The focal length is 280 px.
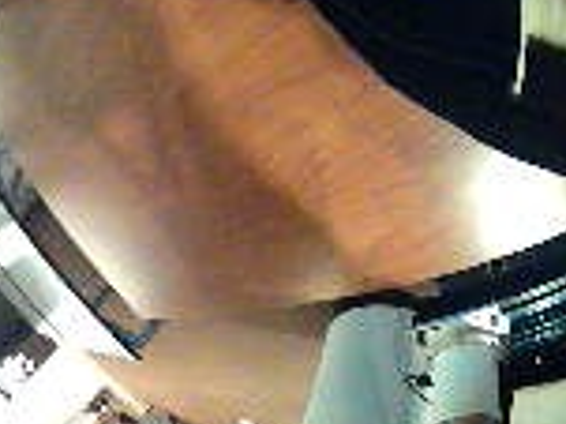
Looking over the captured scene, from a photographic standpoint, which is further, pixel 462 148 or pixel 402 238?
pixel 402 238

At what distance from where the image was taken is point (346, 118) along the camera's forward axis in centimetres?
20.6

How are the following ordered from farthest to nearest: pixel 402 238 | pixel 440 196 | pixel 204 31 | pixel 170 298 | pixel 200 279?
pixel 170 298
pixel 200 279
pixel 402 238
pixel 440 196
pixel 204 31

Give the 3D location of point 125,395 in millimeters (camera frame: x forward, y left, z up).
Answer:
(5074, 3392, -4331)

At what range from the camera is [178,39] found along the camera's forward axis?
0.198m

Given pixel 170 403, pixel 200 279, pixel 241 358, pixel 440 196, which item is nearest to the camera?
pixel 440 196

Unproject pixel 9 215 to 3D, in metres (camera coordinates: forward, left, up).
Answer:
(0.530, 0.727, -0.017)

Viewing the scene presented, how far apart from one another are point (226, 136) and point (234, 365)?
7.989 feet

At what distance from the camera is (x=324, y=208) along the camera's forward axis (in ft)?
0.831

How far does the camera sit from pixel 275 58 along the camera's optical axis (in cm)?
19.3

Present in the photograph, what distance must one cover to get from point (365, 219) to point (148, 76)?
0.236m

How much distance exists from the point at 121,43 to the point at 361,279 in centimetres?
33.2

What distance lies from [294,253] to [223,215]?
3.31 inches

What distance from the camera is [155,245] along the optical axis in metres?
0.355

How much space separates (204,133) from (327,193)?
123 mm

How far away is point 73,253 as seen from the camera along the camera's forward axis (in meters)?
2.017

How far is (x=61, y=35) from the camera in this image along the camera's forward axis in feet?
0.698

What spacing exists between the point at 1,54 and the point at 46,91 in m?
0.133

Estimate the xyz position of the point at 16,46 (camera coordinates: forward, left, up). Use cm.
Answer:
(23.0, 34.7, 22.9)

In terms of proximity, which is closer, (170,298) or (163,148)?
(163,148)

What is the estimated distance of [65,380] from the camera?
14.347ft

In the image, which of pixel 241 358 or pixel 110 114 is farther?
pixel 241 358

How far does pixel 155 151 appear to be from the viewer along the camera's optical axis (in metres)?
0.269
